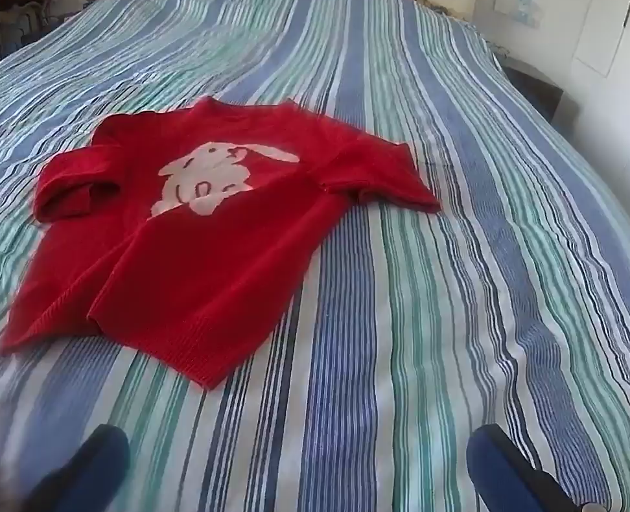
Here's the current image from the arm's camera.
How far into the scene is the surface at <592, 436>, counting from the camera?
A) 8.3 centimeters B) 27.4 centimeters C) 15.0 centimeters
B
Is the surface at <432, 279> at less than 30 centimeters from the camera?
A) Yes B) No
B
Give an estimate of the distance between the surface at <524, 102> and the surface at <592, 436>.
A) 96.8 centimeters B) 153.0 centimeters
A
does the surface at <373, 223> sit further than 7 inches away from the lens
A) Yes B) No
A
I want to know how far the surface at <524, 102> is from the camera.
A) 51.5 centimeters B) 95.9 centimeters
B
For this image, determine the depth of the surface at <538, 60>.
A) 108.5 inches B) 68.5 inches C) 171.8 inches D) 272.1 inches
B
